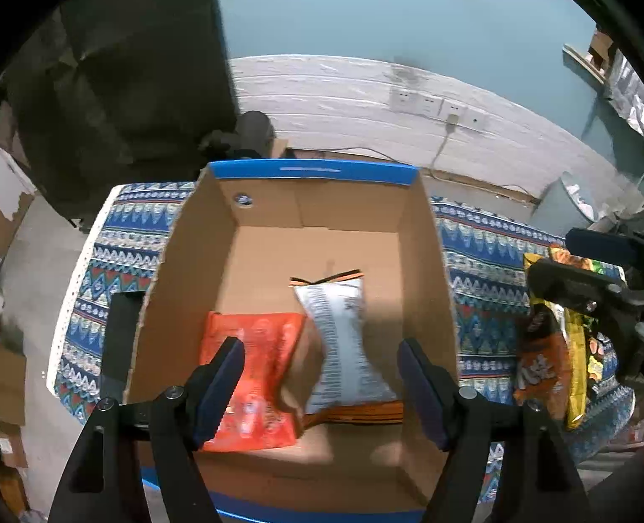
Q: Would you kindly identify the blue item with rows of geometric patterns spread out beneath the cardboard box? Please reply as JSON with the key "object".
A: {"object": "cloth"}
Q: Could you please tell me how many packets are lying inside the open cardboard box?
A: There are two packets inside the box.
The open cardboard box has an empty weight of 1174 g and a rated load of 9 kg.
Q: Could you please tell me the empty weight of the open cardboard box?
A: 1174 g
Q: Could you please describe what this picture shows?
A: Black gripper arms reach towards an open cardboard box holding snack packets, set on a patterned blue cloth with more packets to the right and a pale blue and white wall behind.
Q: How far is it from the orange snack packet seen at x=258, y=367 over to the spot at x=162, y=127? Roughly is fine. Tell me briefly.
A: I'd say 55 cm.
